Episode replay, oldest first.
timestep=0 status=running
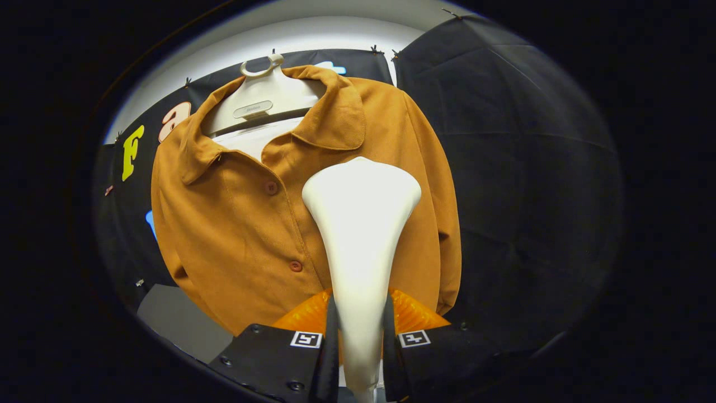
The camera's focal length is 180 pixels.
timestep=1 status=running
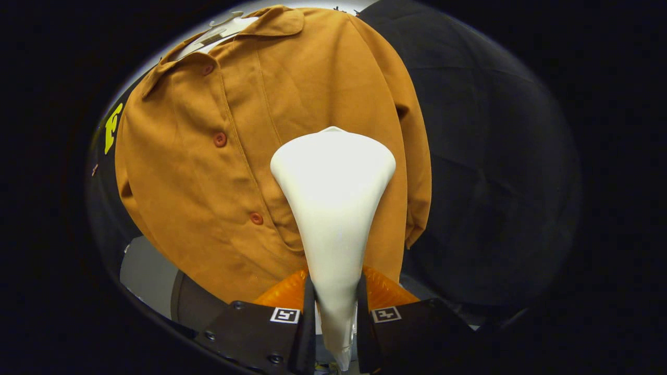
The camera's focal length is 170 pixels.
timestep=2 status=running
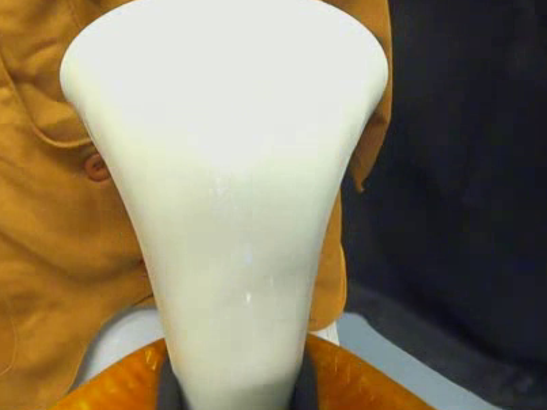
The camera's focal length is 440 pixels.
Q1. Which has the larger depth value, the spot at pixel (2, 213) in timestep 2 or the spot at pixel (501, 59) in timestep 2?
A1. the spot at pixel (501, 59) in timestep 2

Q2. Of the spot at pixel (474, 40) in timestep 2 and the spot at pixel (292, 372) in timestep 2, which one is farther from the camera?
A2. the spot at pixel (474, 40) in timestep 2

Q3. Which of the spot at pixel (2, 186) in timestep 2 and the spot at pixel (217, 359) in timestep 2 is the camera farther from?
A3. the spot at pixel (2, 186) in timestep 2

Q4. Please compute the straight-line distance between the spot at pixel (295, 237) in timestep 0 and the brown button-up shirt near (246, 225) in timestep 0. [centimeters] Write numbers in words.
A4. six centimetres

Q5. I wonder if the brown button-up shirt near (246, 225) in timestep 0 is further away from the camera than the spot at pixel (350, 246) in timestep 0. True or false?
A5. true

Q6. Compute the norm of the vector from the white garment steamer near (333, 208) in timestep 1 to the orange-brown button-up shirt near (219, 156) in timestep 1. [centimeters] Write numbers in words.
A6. twelve centimetres

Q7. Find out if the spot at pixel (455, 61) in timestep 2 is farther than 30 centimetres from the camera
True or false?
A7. true

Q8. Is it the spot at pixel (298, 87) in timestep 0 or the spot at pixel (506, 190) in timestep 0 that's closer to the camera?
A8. the spot at pixel (298, 87) in timestep 0

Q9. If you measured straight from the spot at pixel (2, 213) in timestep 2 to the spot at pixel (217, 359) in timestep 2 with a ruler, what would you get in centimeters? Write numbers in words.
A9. fifteen centimetres

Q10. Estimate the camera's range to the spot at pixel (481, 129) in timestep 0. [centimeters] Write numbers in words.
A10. forty-eight centimetres

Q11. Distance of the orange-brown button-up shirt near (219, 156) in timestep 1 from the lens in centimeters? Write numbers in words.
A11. thirteen centimetres

